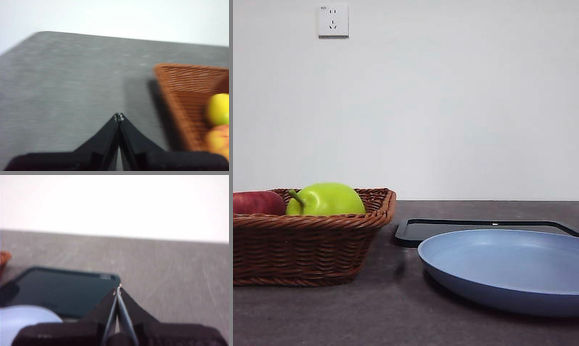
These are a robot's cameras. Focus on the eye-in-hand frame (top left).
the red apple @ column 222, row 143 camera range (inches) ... 8
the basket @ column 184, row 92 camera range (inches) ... 15
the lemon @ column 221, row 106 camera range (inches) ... 11
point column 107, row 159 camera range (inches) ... 3
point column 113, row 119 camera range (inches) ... 5
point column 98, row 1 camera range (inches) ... 27
